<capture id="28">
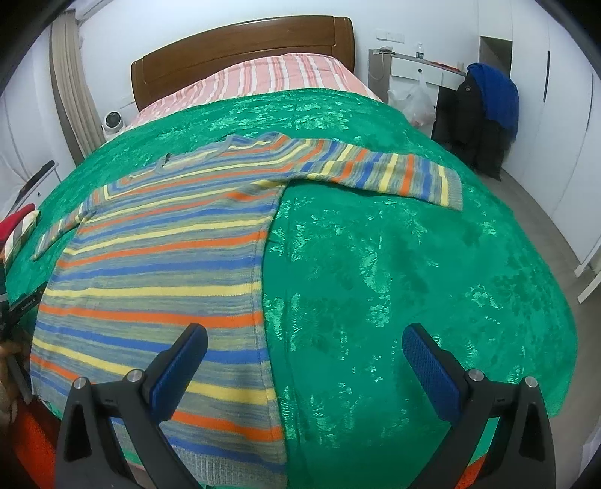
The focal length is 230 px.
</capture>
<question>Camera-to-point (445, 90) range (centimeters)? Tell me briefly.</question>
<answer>The distance from the camera to point (445, 90) is 113.2 cm.</answer>
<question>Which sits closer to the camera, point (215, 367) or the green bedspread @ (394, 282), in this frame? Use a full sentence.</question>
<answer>From the camera's viewpoint, the closer of point (215, 367) and the green bedspread @ (394, 282) is point (215, 367).</answer>
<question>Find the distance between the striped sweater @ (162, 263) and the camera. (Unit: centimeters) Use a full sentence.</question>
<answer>The striped sweater @ (162, 263) lies at roughly 20.2 cm from the camera.</answer>
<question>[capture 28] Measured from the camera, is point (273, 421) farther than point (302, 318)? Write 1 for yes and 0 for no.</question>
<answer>0</answer>
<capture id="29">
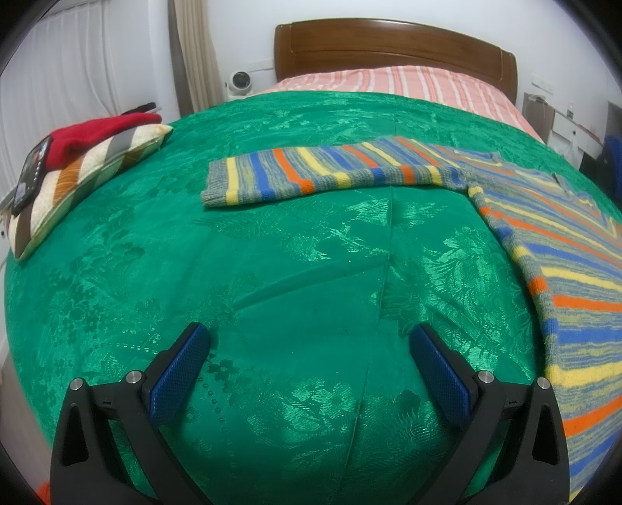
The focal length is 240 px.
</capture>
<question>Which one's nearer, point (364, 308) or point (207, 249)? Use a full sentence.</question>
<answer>Comparing how far point (364, 308) and point (207, 249) are from the camera, the nearer is point (364, 308).</answer>
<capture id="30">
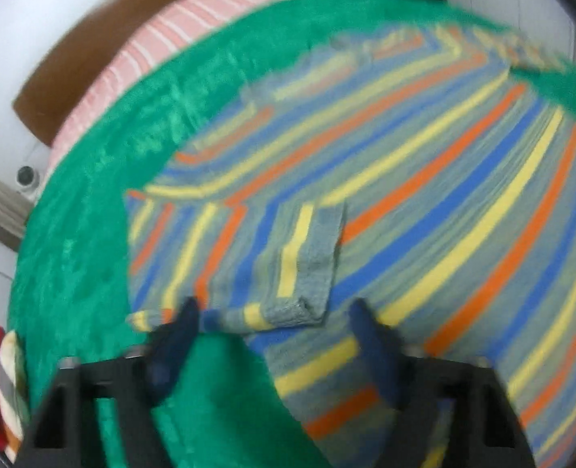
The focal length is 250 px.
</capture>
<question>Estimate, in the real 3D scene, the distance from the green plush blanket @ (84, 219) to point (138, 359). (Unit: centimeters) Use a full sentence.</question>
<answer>From the green plush blanket @ (84, 219) to point (138, 359) it is 33.7 cm.</answer>
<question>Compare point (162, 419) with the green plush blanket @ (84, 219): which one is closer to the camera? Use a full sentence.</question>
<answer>Comparing point (162, 419) with the green plush blanket @ (84, 219), the nearer to the camera is point (162, 419).</answer>
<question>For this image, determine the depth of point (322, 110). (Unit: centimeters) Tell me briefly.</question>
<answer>Point (322, 110) lies at roughly 20.3 cm from the camera.</answer>
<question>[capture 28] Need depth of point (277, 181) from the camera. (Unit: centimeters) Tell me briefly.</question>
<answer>The camera sees point (277, 181) at a depth of 28.9 cm.</answer>
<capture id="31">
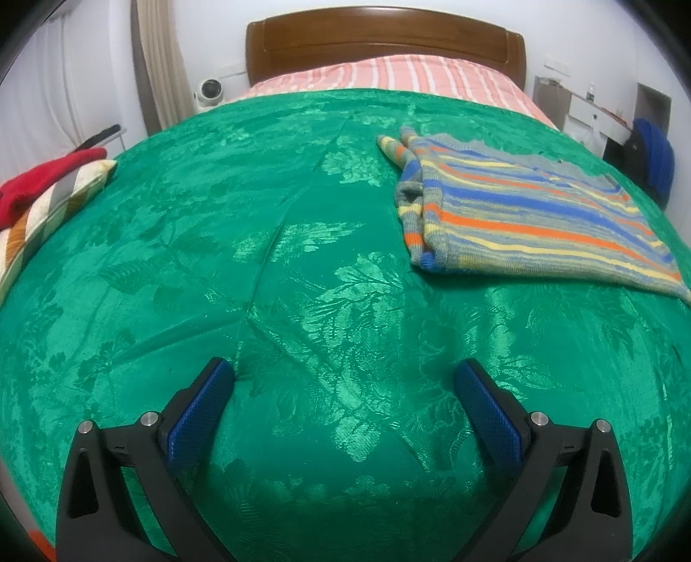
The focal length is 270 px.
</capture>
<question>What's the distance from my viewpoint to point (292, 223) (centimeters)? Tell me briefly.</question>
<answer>Point (292, 223) is at a depth of 16.1 cm.</answer>
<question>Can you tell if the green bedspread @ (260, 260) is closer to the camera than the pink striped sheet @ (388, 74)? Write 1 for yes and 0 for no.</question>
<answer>1</answer>
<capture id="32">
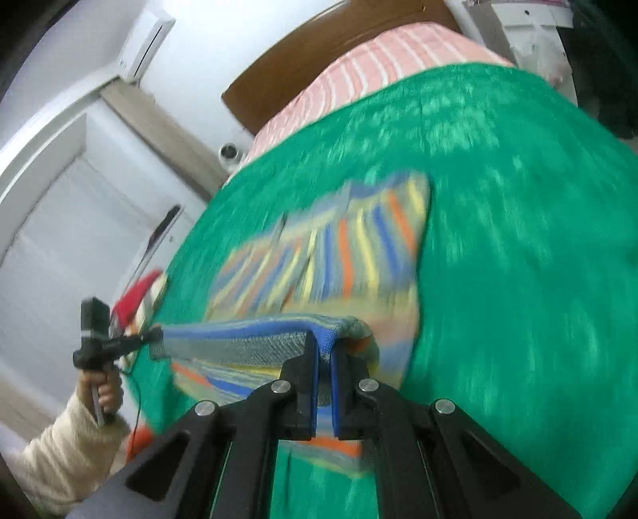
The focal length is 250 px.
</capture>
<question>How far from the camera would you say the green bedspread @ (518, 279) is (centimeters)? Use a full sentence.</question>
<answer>Measured from the camera, the green bedspread @ (518, 279) is 15.2 cm away.</answer>
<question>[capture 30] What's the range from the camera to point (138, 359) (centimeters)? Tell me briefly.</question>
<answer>The distance between the lens and point (138, 359) is 6.6 cm.</answer>
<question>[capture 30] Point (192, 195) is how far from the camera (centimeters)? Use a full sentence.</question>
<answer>From the look of it, point (192, 195) is 20.5 cm from the camera.</answer>
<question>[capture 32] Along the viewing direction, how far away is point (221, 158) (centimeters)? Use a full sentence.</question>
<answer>Relative to the camera, point (221, 158) sits at a depth of 199.7 cm.</answer>
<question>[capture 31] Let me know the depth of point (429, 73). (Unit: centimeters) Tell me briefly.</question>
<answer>The picture puts point (429, 73) at a depth of 96.7 cm.</answer>
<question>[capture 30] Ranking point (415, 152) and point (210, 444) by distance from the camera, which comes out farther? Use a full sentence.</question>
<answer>Depth comparison of point (415, 152) and point (210, 444): the farther is point (415, 152).</answer>
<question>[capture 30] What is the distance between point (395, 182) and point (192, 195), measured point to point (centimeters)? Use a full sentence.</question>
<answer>Taking depth into account, point (395, 182) and point (192, 195) are 16.1 cm apart.</answer>
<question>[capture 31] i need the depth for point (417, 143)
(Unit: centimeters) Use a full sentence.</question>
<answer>From the look of it, point (417, 143) is 20.9 cm from the camera.</answer>
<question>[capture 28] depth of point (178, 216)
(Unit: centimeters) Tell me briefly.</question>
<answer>The distance between the lens and point (178, 216) is 25.4 cm.</answer>
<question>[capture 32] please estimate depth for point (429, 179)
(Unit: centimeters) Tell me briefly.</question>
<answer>The camera's distance to point (429, 179) comes out to 28.3 cm.</answer>
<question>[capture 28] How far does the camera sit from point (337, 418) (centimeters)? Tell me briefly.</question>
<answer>The distance from the camera to point (337, 418) is 12.3 cm.</answer>
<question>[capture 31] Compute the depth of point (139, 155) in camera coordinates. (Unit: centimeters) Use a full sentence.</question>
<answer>Relative to the camera, point (139, 155) sits at a depth of 39.0 cm.</answer>
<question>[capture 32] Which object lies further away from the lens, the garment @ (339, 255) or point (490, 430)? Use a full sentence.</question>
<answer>Of the garment @ (339, 255) and point (490, 430), the more remote from the camera is the garment @ (339, 255).</answer>
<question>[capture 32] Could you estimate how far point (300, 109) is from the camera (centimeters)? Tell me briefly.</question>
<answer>The camera sees point (300, 109) at a depth of 133.6 cm.</answer>
